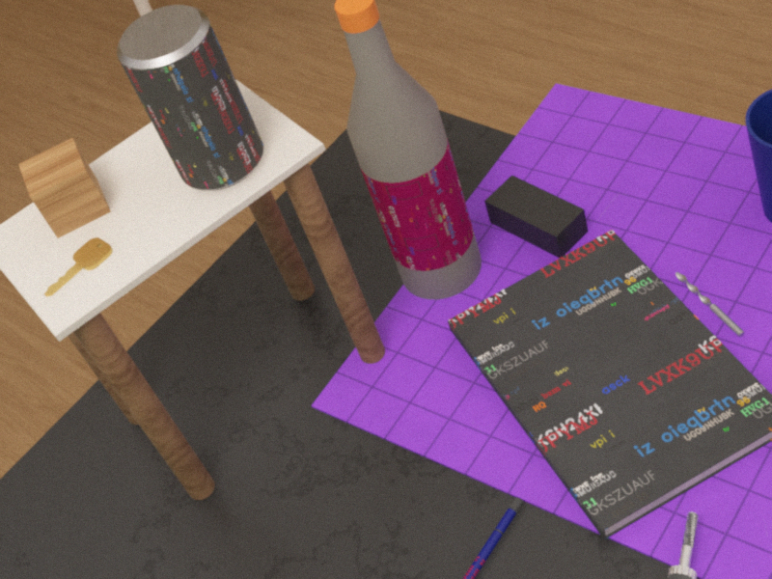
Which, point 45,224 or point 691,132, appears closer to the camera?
point 45,224

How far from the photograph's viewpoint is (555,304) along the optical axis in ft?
3.347

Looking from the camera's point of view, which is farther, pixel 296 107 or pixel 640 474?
pixel 296 107

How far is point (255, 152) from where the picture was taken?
863mm

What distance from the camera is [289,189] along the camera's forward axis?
892mm

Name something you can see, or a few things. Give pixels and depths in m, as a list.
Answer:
- block (537, 216): 1.071 m

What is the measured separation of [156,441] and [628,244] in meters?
0.445

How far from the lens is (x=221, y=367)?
109.2 centimetres

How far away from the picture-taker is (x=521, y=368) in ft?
3.233

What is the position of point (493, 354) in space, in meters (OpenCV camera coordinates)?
(0.090, 0.055, 1.002)

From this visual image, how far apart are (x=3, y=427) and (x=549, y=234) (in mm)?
1330

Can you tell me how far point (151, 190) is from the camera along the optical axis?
2.910 feet

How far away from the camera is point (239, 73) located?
2.571 m

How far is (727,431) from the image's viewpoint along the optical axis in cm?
89.9

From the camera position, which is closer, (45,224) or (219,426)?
(45,224)

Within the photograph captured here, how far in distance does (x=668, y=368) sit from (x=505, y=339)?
139 millimetres

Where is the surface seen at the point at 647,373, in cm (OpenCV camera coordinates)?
(20.9, 6.7, 95.0)

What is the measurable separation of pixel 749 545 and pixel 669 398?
13.2 centimetres
